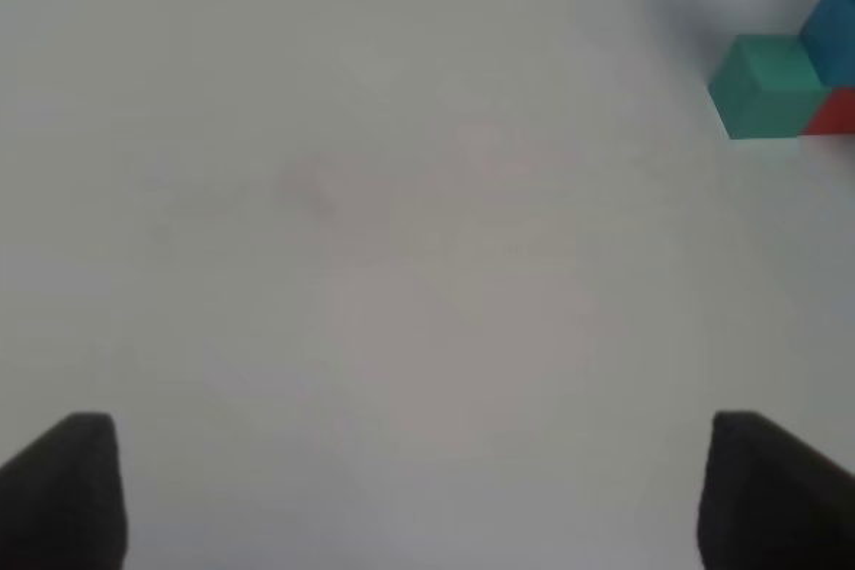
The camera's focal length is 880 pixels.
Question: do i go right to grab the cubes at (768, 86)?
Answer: Yes.

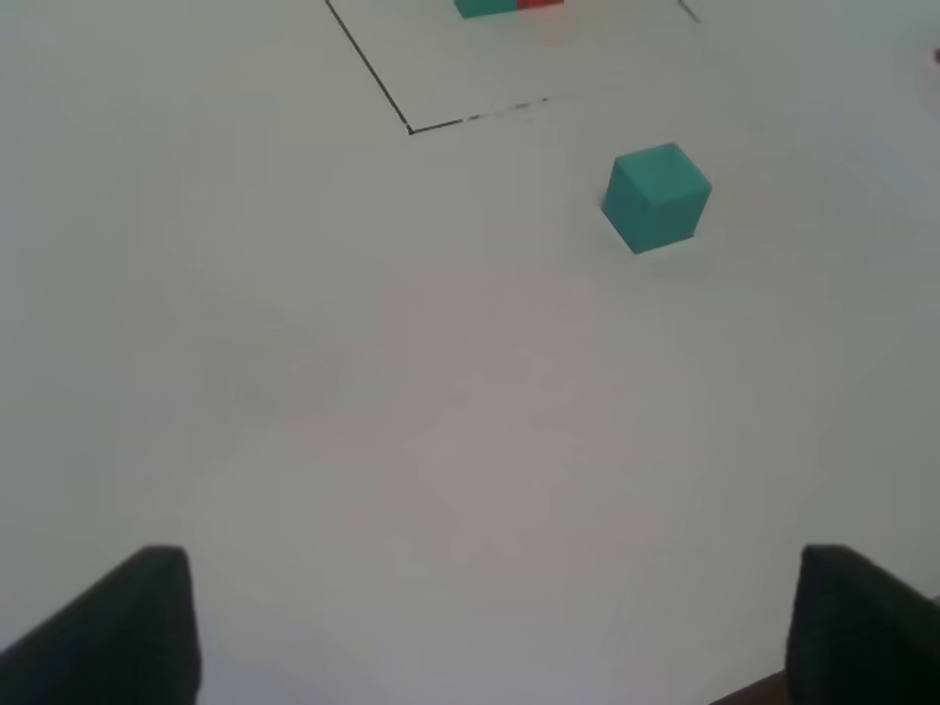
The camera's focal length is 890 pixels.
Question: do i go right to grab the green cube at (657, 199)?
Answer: Yes.

